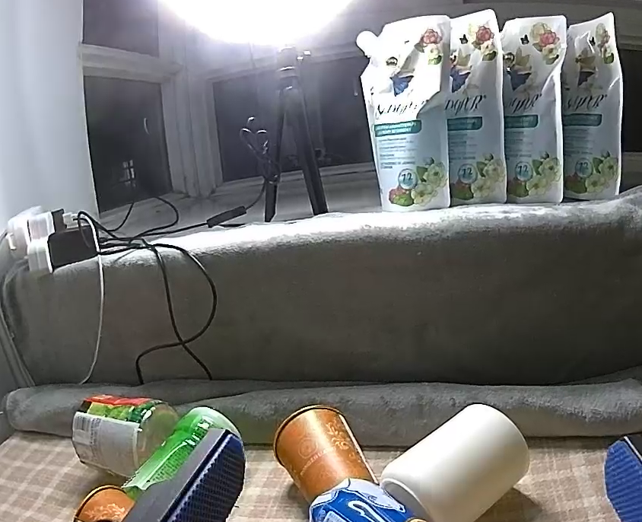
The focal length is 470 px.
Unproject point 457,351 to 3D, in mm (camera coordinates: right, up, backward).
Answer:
(126, -83, -417)

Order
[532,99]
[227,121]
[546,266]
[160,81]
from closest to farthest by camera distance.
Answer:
[546,266], [532,99], [160,81], [227,121]

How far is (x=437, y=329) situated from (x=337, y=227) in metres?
0.131

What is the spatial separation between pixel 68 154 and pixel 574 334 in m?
0.837

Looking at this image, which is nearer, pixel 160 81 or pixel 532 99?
pixel 532 99

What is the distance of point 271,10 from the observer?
1.537 feet

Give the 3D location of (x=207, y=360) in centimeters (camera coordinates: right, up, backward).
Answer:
(-12.4, -10.2, -48.3)

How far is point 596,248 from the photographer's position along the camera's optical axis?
360mm

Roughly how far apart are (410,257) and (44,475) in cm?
46.5

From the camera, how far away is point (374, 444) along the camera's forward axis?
40.1 centimetres

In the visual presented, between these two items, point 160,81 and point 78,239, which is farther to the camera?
point 160,81

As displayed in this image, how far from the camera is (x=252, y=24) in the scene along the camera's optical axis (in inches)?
18.79

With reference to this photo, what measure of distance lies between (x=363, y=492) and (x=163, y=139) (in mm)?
1121

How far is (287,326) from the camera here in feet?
1.480

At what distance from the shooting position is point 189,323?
0.474 meters

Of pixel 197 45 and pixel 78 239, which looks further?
pixel 197 45

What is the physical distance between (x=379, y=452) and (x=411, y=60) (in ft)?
1.319

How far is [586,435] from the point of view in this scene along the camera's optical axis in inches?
13.31

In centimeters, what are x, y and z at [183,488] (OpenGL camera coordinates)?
(-3.1, -4.6, -8.8)

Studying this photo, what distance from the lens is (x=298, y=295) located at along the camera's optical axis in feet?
1.445

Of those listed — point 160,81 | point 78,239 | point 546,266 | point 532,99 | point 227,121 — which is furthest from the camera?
point 227,121

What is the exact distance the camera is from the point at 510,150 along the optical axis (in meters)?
0.479

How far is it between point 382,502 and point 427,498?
0.028m
